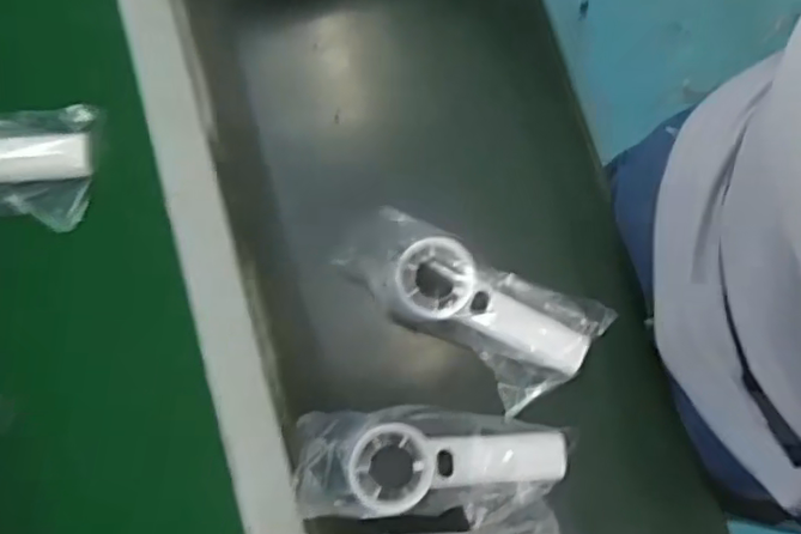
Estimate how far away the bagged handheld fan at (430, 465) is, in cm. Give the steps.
Edges: (295, 463), (568, 467)
Real size ≈ 19.7 cm
Size in pixels = sqrt((568 - 295)^2 + (467 - 463)^2) = 273 px
Focal length ≈ 730 px
Depth = focal length * real size / size in pixels = 730 * 19.7 / 273 = 52.7 cm
